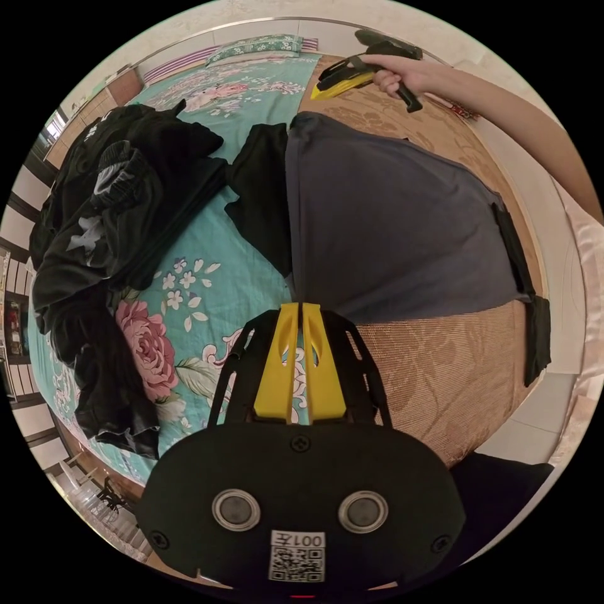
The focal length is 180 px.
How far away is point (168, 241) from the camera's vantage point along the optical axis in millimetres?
166

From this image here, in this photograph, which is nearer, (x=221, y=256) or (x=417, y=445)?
(x=417, y=445)

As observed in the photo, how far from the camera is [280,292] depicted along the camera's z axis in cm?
18.1

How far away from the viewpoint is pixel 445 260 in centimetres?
20.8

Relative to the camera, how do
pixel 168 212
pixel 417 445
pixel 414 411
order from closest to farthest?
pixel 417 445 → pixel 168 212 → pixel 414 411

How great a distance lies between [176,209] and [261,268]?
12.4 cm

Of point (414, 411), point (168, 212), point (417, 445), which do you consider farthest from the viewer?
point (414, 411)

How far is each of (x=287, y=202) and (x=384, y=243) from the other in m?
0.133

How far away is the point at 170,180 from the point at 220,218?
7.8cm

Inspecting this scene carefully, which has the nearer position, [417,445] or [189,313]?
[417,445]

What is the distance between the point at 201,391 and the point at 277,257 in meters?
0.166

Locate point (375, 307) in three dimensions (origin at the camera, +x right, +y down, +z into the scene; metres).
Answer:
(0.082, 0.001, 0.192)

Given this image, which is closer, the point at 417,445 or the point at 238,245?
the point at 417,445

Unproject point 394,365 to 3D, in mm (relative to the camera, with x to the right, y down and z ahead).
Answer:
(106, 69, 187)

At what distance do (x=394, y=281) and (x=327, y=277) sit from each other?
8.3 cm

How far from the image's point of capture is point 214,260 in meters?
0.180

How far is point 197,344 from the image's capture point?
6.60 inches

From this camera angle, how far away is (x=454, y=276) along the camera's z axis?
20.7 centimetres

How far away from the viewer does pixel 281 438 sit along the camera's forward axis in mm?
47

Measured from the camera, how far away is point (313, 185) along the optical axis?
0.206 m

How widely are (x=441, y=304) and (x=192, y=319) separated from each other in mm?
311

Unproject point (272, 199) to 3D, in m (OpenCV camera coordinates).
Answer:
(-0.036, -0.123, 0.180)

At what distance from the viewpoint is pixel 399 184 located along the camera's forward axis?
22.4 cm
